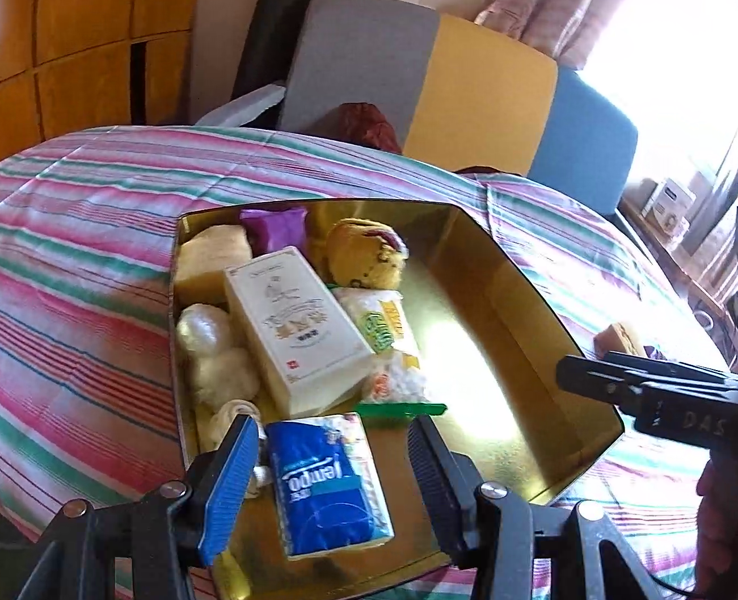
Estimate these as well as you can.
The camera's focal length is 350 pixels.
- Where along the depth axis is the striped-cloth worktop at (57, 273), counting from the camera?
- 9.1in
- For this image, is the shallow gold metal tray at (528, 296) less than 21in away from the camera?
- Yes
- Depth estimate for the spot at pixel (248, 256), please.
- 9.4in
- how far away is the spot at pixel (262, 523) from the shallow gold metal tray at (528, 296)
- 10.7in
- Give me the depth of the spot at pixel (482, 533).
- 2.5in
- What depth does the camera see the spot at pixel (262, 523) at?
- 6.2in
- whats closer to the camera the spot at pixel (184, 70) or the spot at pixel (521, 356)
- The spot at pixel (521, 356)
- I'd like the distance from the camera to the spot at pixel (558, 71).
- 30.7in
